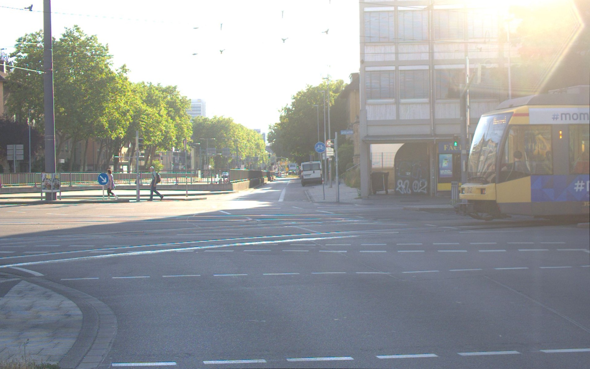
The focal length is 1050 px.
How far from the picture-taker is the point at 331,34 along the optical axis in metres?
28.9

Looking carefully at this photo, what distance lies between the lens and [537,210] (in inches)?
1020

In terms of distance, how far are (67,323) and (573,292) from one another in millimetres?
6251

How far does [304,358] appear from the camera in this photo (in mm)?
8497

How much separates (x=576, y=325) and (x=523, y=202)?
15857 mm

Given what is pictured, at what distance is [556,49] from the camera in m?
48.8

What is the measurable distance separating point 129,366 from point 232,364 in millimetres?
796

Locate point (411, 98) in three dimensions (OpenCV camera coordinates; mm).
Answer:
(6214, -4283, 55040)

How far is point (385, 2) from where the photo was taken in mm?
55144

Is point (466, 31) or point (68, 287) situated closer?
point (68, 287)

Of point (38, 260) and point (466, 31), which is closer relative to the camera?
point (38, 260)

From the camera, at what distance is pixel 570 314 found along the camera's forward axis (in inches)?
433

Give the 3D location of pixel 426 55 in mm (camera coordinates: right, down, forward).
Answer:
(6967, -6498, 54951)

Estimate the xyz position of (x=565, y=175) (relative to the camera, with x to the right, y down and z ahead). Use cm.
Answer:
(673, -13, 2600)

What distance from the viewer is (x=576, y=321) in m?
10.6

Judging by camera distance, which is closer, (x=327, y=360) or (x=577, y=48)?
(x=327, y=360)

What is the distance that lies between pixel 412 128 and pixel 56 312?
45.1 metres

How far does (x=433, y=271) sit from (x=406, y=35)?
4062 cm

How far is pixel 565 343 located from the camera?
9.19 m

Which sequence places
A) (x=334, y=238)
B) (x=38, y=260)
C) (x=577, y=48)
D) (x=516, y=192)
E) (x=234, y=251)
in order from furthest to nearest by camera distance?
(x=577, y=48) → (x=516, y=192) → (x=334, y=238) → (x=234, y=251) → (x=38, y=260)

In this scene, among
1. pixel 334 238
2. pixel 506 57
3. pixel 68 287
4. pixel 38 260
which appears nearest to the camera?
pixel 68 287

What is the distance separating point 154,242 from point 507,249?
7261mm

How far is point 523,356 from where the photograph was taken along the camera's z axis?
28.2 feet
